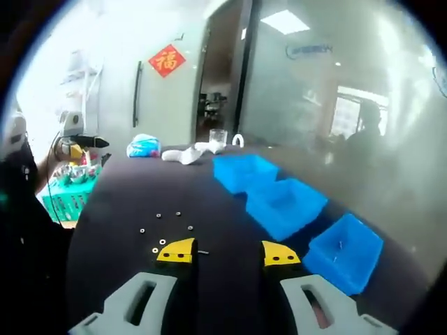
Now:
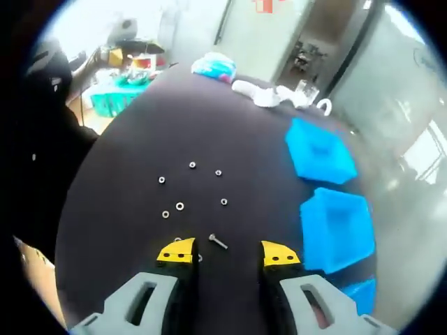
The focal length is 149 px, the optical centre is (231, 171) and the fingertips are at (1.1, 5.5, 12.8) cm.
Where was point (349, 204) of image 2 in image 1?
[283, 188]
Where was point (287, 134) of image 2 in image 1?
[214, 172]
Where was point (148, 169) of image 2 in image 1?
[128, 228]
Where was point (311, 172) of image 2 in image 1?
[241, 185]
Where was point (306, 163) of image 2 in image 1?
[236, 182]
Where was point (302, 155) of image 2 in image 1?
[230, 179]
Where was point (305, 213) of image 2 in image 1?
[251, 210]
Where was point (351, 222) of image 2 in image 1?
[292, 198]
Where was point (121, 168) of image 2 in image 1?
[107, 233]
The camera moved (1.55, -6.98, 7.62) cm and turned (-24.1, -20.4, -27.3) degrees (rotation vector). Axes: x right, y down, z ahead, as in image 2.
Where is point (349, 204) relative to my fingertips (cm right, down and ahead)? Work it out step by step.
Match in image 1: (283, 188)
Lens distortion: too large to triangulate
Depth ≈ 21.4 cm
Right of the camera ≈ 22.7 cm
Down from the camera ≈ 6.2 cm
From the fingertips = (right, down, depth) - fingertips = (22.7, 6.2, 21.4) - (1.1, 5.5, 12.8) = (21.6, 0.7, 8.6) cm
Between the fingers? no
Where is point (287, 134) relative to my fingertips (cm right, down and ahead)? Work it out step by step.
Match in image 1: (214, 172)
Lens distortion: too large to triangulate
Depth ≈ 31.8 cm
Right of the camera ≈ 12.9 cm
Down from the camera ≈ -8.7 cm
From the fingertips = (right, down, depth) - fingertips = (12.9, -8.7, 31.8) - (1.1, 5.5, 12.8) = (11.8, -14.2, 19.0) cm
Between the fingers? no
